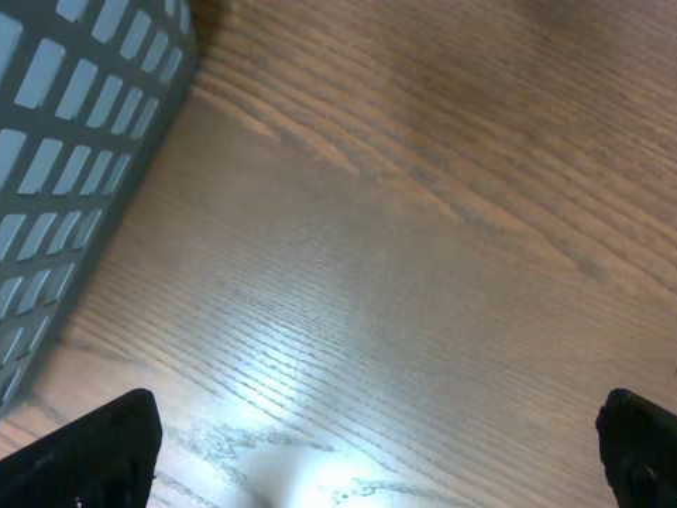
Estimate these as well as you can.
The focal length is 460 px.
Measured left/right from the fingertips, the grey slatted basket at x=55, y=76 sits 12.4 centimetres left.
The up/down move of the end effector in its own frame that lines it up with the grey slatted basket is 5.7 centimetres up.
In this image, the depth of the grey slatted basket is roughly 17.7 centimetres.
